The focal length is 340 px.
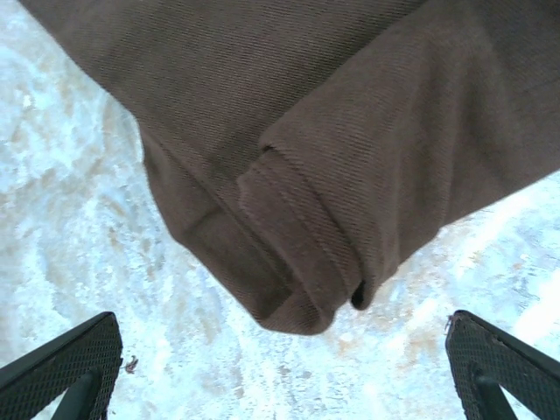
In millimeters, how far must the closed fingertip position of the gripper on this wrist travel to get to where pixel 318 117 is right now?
66

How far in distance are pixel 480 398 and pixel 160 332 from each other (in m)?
0.189

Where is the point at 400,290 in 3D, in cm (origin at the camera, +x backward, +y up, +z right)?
(-17.3, -3.9, 6.2)

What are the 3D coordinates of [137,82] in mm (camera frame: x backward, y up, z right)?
(-170, 65, -70)

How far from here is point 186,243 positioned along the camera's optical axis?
0.183 m

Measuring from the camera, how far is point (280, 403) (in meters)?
0.202

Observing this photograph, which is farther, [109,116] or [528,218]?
[109,116]

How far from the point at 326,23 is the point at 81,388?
152 mm

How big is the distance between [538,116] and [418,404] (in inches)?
5.88

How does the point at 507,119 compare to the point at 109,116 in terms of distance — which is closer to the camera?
the point at 507,119

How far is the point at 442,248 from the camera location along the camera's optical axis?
0.542 ft

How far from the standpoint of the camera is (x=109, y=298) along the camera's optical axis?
0.227m

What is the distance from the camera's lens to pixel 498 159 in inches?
5.48

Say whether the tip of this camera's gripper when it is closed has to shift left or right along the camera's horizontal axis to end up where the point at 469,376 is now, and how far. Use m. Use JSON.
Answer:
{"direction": "right", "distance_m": 0.046}

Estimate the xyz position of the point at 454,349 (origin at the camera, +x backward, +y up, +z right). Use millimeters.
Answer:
(-92, -37, 47)

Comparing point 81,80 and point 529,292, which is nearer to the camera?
point 529,292

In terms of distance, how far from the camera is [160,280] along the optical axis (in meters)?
0.213

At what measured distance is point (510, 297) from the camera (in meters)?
0.160

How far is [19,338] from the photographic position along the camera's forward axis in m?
0.257

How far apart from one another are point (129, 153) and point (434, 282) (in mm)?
185

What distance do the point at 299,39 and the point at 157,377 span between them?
21.9 centimetres

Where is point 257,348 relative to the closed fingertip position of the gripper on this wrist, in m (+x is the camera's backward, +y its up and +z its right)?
(-0.106, -0.047, -0.014)

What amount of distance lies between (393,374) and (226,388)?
0.332 ft

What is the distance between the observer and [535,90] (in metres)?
0.131

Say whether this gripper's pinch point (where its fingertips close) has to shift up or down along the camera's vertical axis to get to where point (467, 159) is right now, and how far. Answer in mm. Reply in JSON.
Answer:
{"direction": "up", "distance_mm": 55}
